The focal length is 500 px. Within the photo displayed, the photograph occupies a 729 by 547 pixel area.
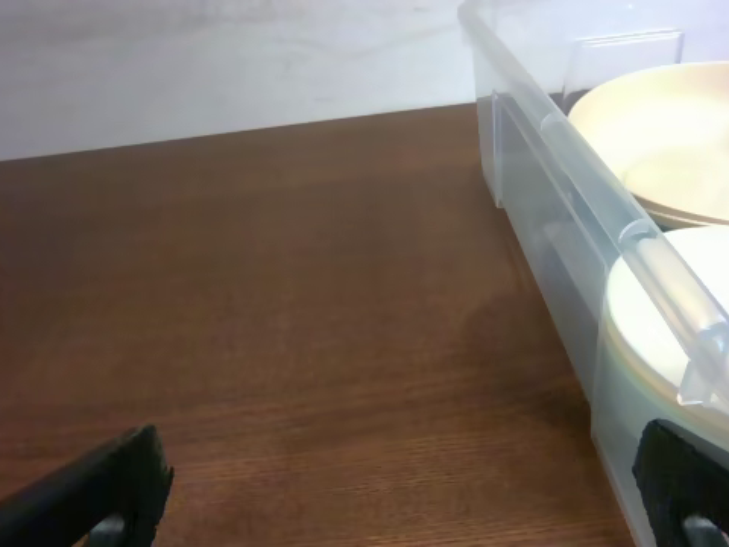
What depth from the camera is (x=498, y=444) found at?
236 mm

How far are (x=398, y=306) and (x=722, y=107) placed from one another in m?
0.29

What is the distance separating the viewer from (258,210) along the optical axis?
1.451 feet

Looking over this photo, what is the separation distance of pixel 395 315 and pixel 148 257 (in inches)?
8.61

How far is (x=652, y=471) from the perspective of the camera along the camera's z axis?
8.7 centimetres

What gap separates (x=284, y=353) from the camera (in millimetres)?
305

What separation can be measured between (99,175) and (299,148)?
21.6 centimetres

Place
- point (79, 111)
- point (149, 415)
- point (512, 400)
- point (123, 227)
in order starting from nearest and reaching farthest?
point (512, 400) → point (149, 415) → point (123, 227) → point (79, 111)

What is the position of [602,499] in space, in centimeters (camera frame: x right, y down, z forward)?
(10.5, 10.0, 20.8)

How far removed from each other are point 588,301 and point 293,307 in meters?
0.19

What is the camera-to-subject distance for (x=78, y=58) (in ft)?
1.79

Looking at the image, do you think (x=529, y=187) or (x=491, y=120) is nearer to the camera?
(x=529, y=187)

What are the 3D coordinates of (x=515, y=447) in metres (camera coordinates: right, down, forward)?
(0.074, 0.085, 0.233)

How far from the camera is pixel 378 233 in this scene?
1.276 feet

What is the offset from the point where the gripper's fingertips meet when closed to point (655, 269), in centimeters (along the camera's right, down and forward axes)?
(7.0, -3.5, 3.0)

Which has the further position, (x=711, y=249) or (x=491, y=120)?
(x=491, y=120)

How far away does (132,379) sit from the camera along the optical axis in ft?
1.01

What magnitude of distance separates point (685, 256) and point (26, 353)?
0.40 metres

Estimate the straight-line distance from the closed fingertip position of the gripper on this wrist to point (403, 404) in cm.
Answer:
17.2

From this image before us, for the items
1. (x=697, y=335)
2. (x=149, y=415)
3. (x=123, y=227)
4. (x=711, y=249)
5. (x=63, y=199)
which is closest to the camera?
(x=697, y=335)

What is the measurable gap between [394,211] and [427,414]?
19.9 cm

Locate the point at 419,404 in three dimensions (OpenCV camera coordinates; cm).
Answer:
(3.0, 7.0, 26.1)

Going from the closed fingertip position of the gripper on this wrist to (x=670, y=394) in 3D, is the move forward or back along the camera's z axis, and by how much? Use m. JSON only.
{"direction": "forward", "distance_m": 0.068}

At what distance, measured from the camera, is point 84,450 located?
273mm

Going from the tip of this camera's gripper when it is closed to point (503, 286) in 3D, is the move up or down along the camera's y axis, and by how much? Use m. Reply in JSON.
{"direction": "up", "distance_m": 0.026}

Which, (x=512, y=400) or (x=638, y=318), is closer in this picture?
(x=638, y=318)

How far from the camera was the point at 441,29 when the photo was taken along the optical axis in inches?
20.64
